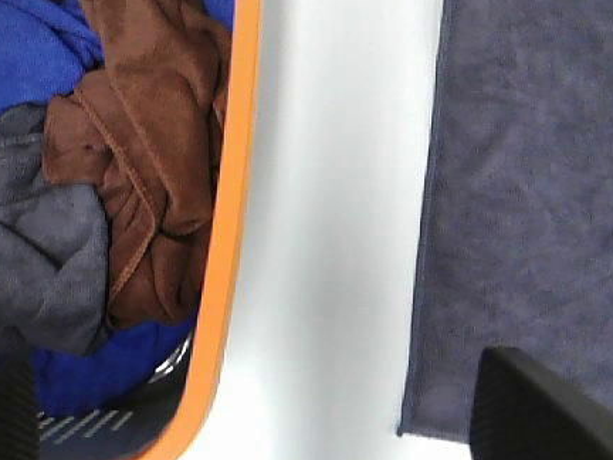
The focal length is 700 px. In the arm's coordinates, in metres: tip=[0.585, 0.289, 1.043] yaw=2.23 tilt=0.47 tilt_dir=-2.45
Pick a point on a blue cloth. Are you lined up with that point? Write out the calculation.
Blue cloth: at (74, 385)
Where the gripper would land: (248, 321)
Error right in the picture ≈ -0.091 m
Error up in the picture ≈ -0.031 m
Picture right, in the arm's axes = (cos(yaw), sin(yaw)) = (cos(2.23), sin(2.23)) = (-0.612, 0.790)
Picture up, in the arm's axes = (-sin(yaw), cos(yaw)) = (-0.790, -0.612)
Move = error right × picture right + error up × picture up = -0.091 × (-0.612, 0.790) + (-0.031) × (-0.790, -0.612) = (0.080, -0.053) m
Target = tip + move = (0.585, 0.289) + (0.080, -0.053) = (0.665, 0.236) m
Distance to move = √(0.080² + (-0.053)²) = 0.096 m
Lined up (within 0.02 m)? 0.096 ≥ 0.02, so no
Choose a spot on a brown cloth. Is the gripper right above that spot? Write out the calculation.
Brown cloth: at (136, 132)
Where the gripper would land: (248, 321)
Error right in the picture ≈ -0.061 m
Error up in the picture ≈ 0.101 m
Picture right, in the arm's axes = (cos(yaw), sin(yaw)) = (cos(2.23), sin(2.23)) = (-0.612, 0.790)
Picture up, in the arm's axes = (-sin(yaw), cos(yaw)) = (-0.790, -0.612)
Move = error right × picture right + error up × picture up = -0.061 × (-0.612, 0.790) + 0.101 × (-0.790, -0.612) = (-0.042, -0.110) m
Target = tip + move = (0.585, 0.289) + (-0.042, -0.110) = (0.543, 0.179) m
Distance to move = √((-0.042)² + (-0.110)²) = 0.118 m
Lined up (within 0.02 m)? 0.118 ≥ 0.02, so no
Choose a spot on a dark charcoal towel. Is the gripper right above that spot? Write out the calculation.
Dark charcoal towel: at (565, 239)
Where the gripper would land: (248, 321)
Error right in the picture ≈ 0.197 m
Error up in the picture ≈ 0.055 m
Picture right, in the arm's axes = (cos(yaw), sin(yaw)) = (cos(2.23), sin(2.23)) = (-0.612, 0.790)
Picture up, in the arm's axes = (-sin(yaw), cos(yaw)) = (-0.790, -0.612)
Move = error right × picture right + error up × picture up = 0.197 × (-0.612, 0.790) + 0.055 × (-0.790, -0.612) = (-0.164, 0.122) m
Target = tip + move = (0.585, 0.289) + (-0.164, 0.122) = (0.421, 0.411) m
Distance to move = √((-0.164)² + 0.122²) = 0.204 m
Lined up (within 0.02 m)? 0.204 ≥ 0.02, so no
